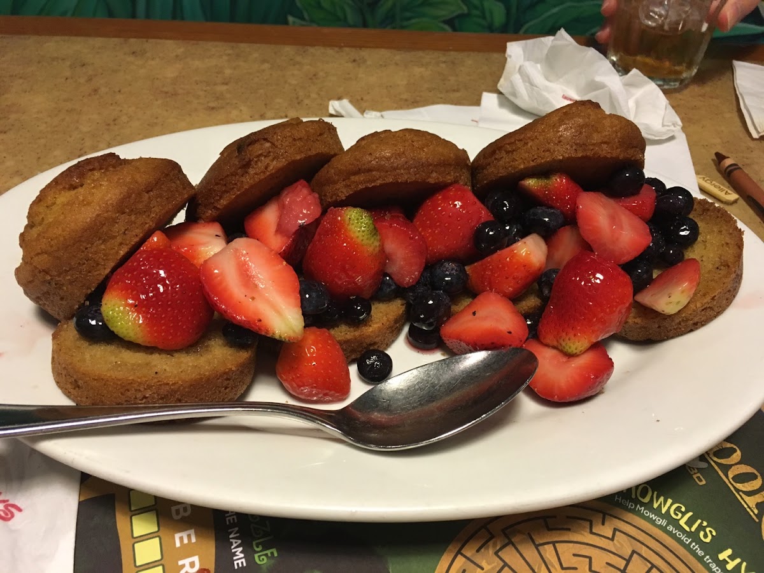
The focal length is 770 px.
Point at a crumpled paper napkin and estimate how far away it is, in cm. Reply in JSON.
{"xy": [579, 80], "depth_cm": 45.1}
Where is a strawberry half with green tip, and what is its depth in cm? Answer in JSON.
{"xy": [156, 300], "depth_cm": 25.8}
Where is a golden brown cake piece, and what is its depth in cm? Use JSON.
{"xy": [149, 369], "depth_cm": 25.8}
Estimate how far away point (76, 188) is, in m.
0.27
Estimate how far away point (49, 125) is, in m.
0.47
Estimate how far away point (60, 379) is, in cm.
25.9
